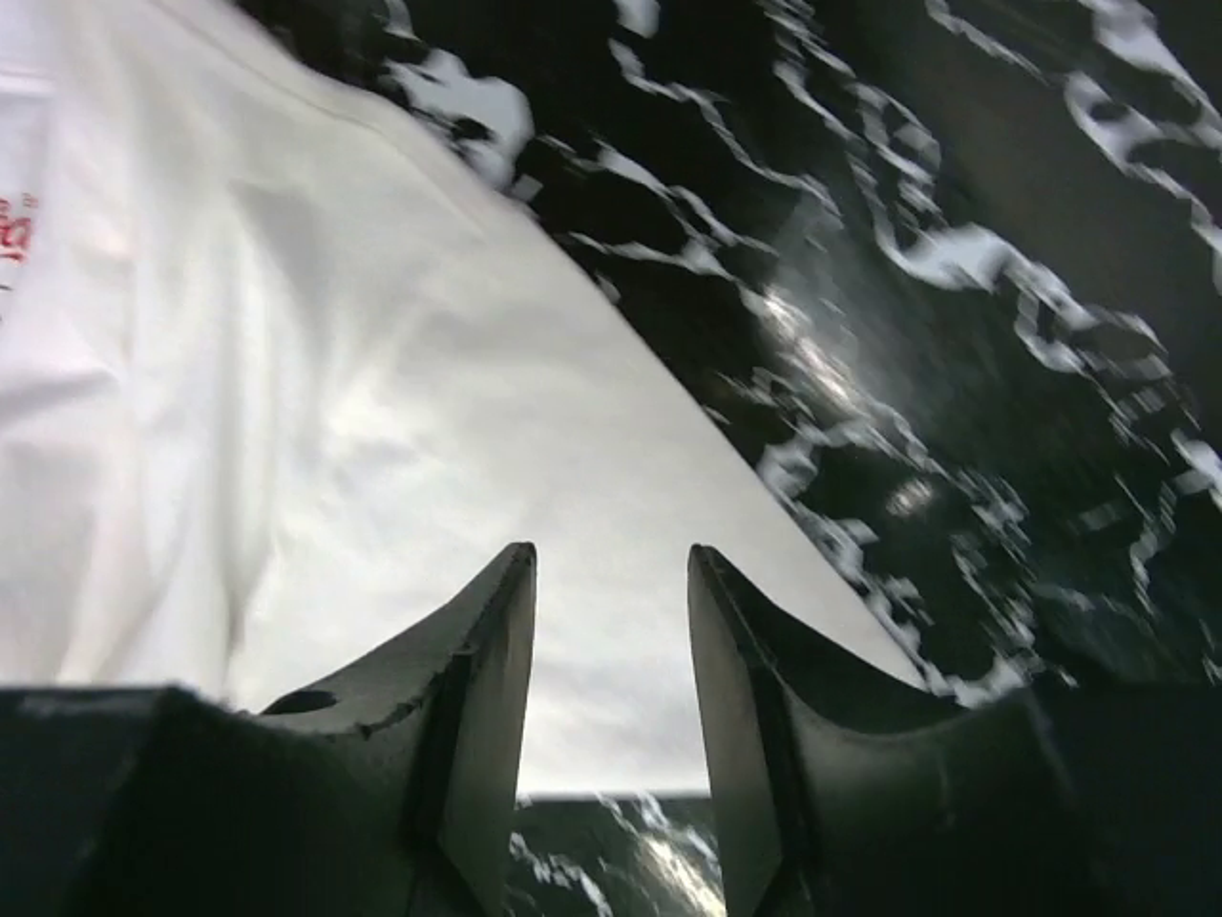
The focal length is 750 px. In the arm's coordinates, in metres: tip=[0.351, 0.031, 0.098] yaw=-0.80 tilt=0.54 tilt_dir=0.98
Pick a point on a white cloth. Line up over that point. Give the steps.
White cloth: pixel (308, 373)
Where the gripper would land: (647, 430)
Error right in the picture ≈ -0.108 m
Error up in the picture ≈ 0.017 m
Picture right, in the arm's axes = (cos(yaw), sin(yaw)) = (cos(-0.80), sin(-0.80)) = (0.697, -0.717)
Picture up, in the arm's axes = (-sin(yaw), cos(yaw)) = (0.717, 0.697)
Move = error right × picture right + error up × picture up = -0.108 × (0.697, -0.717) + 0.017 × (0.717, 0.697) = (-0.063, 0.089) m
Goal = tip + move = (0.351, 0.031) + (-0.063, 0.089) = (0.288, 0.120) m
Length of the move = √((-0.063)² + 0.089²) = 0.109 m
Already lined up (within 0.02 m)? 0.109 ≥ 0.02, so no
